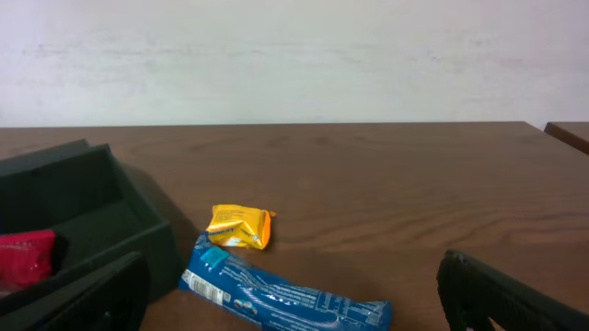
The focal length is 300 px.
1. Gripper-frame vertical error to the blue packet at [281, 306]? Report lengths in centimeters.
11.8 cm down
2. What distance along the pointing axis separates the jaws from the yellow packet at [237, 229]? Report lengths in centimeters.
18.0 cm
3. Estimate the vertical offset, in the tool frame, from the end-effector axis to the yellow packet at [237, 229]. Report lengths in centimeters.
11.8 cm down
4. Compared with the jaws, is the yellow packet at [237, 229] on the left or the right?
left
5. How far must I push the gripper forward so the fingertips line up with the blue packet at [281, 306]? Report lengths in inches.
3.4 in
